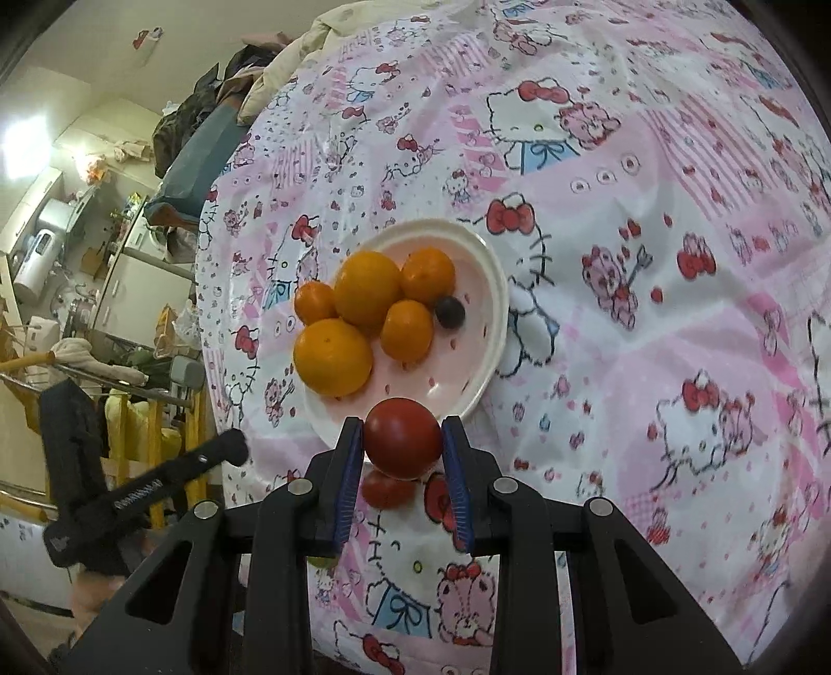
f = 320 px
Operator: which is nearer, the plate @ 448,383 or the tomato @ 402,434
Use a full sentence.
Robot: Out of the plate @ 448,383 and the tomato @ 402,434, closest to the camera is the tomato.
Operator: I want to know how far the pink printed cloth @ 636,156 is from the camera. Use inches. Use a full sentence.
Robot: The distance from the camera to the pink printed cloth @ 636,156 is 5.9 in.
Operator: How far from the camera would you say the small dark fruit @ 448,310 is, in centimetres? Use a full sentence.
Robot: Relative to the camera, the small dark fruit @ 448,310 sits at a depth of 21.9 cm.
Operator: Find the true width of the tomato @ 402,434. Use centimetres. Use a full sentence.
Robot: The tomato @ 402,434 measures 3.0 cm across.
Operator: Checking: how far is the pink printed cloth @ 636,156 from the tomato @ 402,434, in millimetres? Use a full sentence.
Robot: The straight-line distance between the pink printed cloth @ 636,156 and the tomato @ 402,434 is 234 mm.
